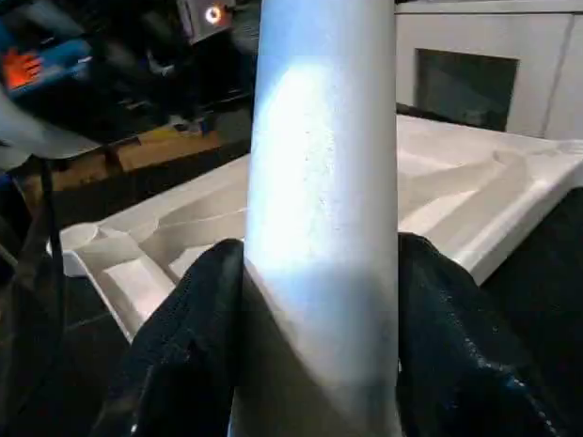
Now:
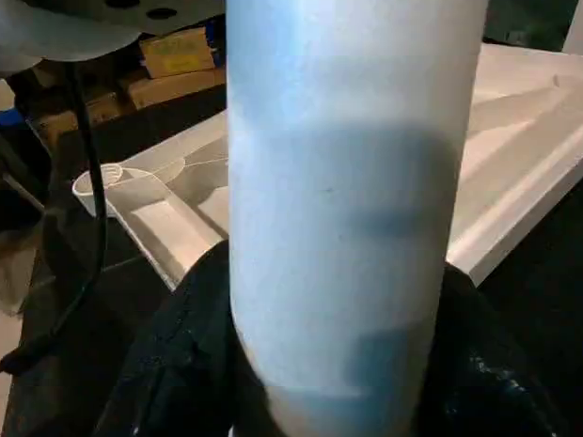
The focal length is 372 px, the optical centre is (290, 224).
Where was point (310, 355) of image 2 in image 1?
hidden
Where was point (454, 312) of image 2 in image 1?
on the gripper
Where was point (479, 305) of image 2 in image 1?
on the gripper
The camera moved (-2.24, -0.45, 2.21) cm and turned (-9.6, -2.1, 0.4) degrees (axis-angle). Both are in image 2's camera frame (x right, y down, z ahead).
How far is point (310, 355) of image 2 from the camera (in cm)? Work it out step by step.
Same point in image 1: hidden, so can't triangulate
Estimated depth ≈ 6.6 cm
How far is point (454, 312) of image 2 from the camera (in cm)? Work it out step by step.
Same point in image 1: it moves with the camera, so can't triangulate
Estimated depth ≈ 7.5 cm
